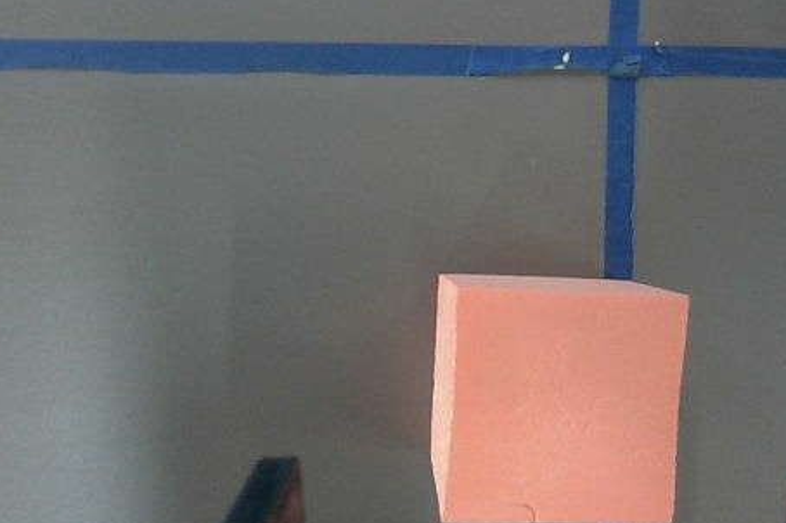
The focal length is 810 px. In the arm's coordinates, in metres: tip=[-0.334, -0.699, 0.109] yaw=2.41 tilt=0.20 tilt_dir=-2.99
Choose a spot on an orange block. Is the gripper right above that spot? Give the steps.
Orange block: at (558, 380)
Going straight down, the gripper lands at: (511, 425)
Gap right in the image ≈ 0.012 m
Gap up in the image ≈ 0.012 m
Image right, in the arm's axes = (cos(yaw), sin(yaw)) = (cos(2.41), sin(2.41)) = (-0.744, 0.668)
Image up, in the arm's axes = (-sin(yaw), cos(yaw)) = (-0.668, -0.744)
Move = gap right × image right + gap up × image up = 0.012 × (-0.744, 0.668) + 0.012 × (-0.668, -0.744) = (-0.017, -0.001) m
New position = tip + move = (-0.334, -0.699) + (-0.017, -0.001) = (-0.351, -0.700) m
Length of the move = √((-0.017)² + (-0.001)²) = 0.017 m
Lined up (within 0.02 m)? 0.017 < 0.02, so yes
